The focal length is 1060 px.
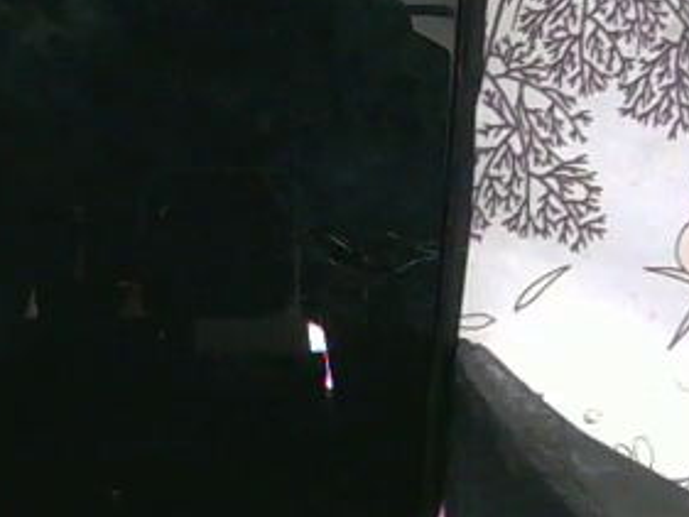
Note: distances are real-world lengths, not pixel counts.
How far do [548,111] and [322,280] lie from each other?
1.76 inches

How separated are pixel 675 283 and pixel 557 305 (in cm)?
1.7

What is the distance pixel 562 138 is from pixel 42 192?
76mm

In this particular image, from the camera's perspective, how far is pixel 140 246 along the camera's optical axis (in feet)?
0.448

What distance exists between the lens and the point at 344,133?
5.52 inches

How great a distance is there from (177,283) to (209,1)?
37 mm

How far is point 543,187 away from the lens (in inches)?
6.26

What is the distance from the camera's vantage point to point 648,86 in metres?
0.161

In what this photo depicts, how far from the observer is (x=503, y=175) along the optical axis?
15.8 cm

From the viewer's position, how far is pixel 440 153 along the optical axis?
14.3cm

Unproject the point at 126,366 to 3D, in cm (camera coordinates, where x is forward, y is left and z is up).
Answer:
(13.7, 2.9, -1.4)

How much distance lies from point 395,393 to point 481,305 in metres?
0.023

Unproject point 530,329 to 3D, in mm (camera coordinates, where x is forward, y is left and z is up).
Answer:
(159, -26, -10)

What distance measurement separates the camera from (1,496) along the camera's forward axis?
5.32 inches

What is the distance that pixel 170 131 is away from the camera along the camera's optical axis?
137 millimetres

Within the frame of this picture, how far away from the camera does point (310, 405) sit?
0.461ft

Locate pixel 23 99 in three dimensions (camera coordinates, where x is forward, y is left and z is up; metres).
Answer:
(0.134, 0.042, 0.021)
